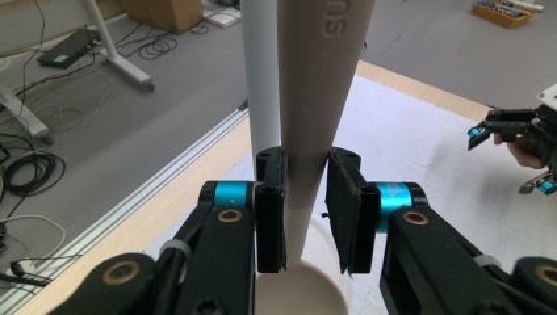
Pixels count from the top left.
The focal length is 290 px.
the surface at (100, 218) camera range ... 1121 millimeters.
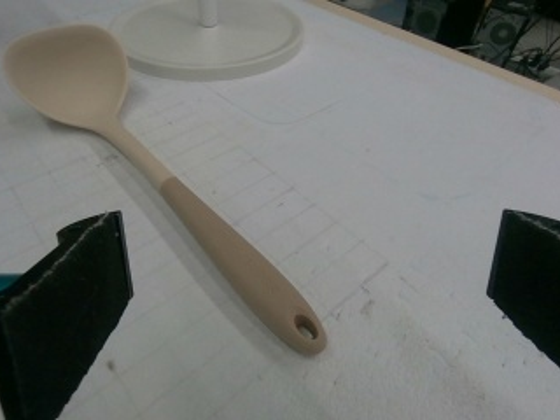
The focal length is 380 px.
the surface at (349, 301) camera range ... 195 millimeters.
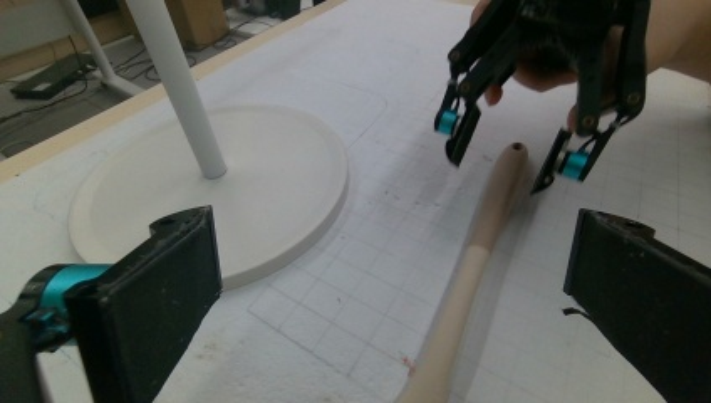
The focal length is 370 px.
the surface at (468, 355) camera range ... 192 millimeters.
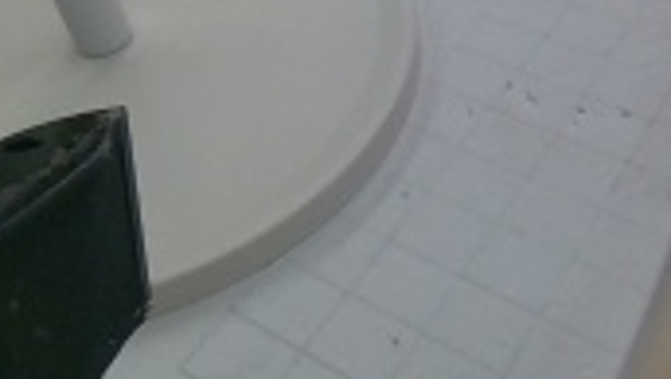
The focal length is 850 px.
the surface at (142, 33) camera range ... 296 millimeters.
